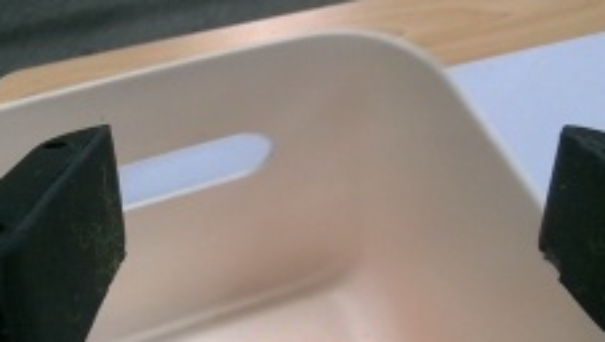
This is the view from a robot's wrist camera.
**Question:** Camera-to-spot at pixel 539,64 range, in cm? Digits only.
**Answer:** 38.3

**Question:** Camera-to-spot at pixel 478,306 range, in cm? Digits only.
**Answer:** 19.5

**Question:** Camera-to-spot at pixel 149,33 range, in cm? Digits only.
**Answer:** 139.3

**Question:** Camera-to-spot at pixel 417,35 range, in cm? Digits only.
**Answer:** 42.7

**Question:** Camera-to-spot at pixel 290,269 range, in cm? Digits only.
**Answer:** 27.4

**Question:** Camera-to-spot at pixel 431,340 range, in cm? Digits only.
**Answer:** 23.4

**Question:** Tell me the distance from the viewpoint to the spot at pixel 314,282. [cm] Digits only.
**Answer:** 28.2

